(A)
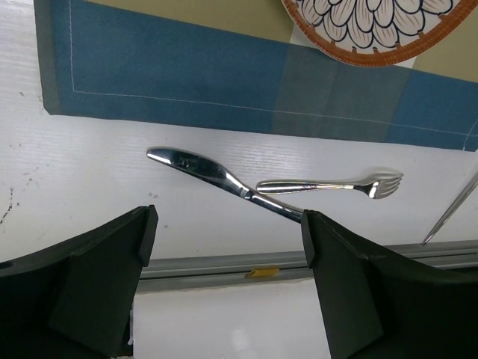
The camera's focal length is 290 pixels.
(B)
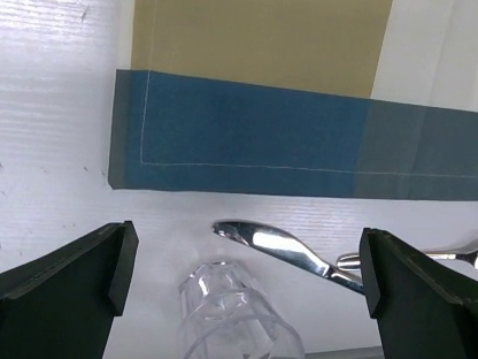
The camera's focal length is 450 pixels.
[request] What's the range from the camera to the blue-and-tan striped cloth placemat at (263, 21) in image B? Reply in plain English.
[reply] The blue-and-tan striped cloth placemat at (263, 21) in image B has a depth from the camera of 0.304 m.
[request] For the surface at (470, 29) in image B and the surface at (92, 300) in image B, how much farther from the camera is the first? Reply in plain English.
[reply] The range offset of the surface at (470, 29) in image B beyond the surface at (92, 300) in image B is 0.213 m.
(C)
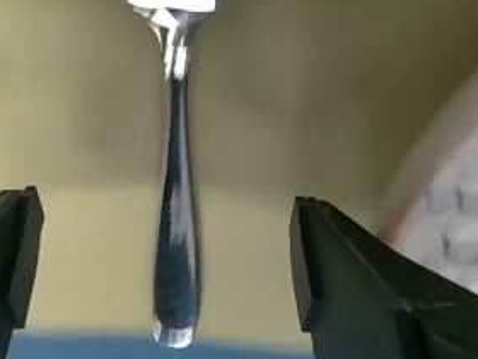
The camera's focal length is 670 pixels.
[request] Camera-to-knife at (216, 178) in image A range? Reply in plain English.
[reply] From where the picture was taken, the knife at (216, 178) in image A is about 0.294 m away.
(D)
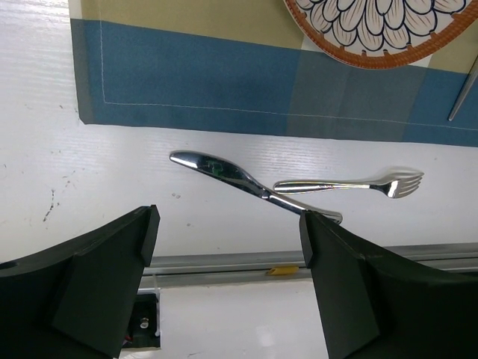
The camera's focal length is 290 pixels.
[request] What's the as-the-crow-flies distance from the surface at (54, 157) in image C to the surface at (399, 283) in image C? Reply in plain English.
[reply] Measured in 3D, the distance from the surface at (54, 157) in image C to the surface at (399, 283) in image C is 0.107 m.
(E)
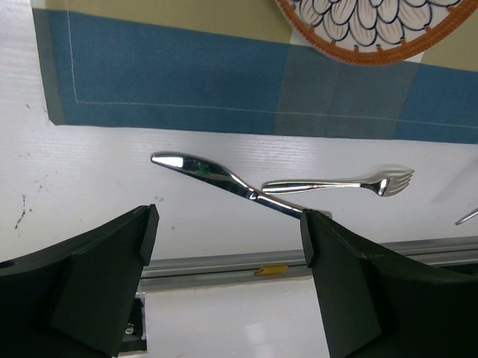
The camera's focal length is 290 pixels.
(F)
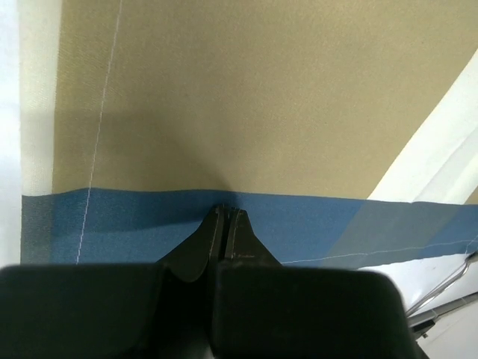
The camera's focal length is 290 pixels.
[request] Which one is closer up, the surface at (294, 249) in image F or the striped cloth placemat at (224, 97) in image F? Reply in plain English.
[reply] Out of the surface at (294, 249) in image F and the striped cloth placemat at (224, 97) in image F, closest to the camera is the striped cloth placemat at (224, 97) in image F.
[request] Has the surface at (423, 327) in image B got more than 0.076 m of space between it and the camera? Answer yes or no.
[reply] yes
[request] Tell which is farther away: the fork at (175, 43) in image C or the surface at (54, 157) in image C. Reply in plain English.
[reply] As for the fork at (175, 43) in image C and the surface at (54, 157) in image C, the farther away is the surface at (54, 157) in image C.
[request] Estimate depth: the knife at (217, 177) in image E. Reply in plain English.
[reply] The z-distance from the camera to the knife at (217, 177) in image E is 0.293 m.
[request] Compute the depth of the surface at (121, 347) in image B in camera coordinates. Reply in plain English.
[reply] Seen from the camera, the surface at (121, 347) in image B lies at a depth of 0.363 m.
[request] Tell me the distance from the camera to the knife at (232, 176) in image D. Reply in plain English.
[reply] The knife at (232, 176) in image D sits 0.308 m from the camera.
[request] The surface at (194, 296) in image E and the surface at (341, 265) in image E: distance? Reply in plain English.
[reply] The distance separating the surface at (194, 296) in image E and the surface at (341, 265) in image E is roughly 0.309 m.
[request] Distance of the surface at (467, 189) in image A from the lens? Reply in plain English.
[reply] Along the camera's viewing axis, the surface at (467, 189) in image A is 0.410 m out.
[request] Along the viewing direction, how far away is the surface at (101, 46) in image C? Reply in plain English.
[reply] The distance from the camera to the surface at (101, 46) in image C is 0.150 m.
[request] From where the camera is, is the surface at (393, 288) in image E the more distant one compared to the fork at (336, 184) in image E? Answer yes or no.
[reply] no
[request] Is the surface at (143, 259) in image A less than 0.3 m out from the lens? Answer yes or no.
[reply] yes
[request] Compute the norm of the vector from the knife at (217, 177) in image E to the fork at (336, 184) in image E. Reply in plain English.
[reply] Between the knife at (217, 177) in image E and the fork at (336, 184) in image E, the distance is 0.139 m.
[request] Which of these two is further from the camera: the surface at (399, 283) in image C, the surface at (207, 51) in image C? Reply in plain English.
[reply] Depth comparison of the surface at (399, 283) in image C and the surface at (207, 51) in image C: the farther is the surface at (207, 51) in image C.
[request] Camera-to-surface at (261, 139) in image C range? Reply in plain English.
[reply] The surface at (261, 139) in image C lies at roughly 0.169 m from the camera.
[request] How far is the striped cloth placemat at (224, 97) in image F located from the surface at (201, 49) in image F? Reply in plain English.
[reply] The real-world distance between the striped cloth placemat at (224, 97) in image F and the surface at (201, 49) in image F is approximately 0.020 m.
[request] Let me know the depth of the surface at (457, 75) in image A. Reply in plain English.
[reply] The surface at (457, 75) in image A has a depth from the camera of 0.309 m.
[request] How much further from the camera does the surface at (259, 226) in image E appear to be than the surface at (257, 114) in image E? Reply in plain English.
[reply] The surface at (259, 226) in image E is farther from the camera than the surface at (257, 114) in image E by 0.073 m.
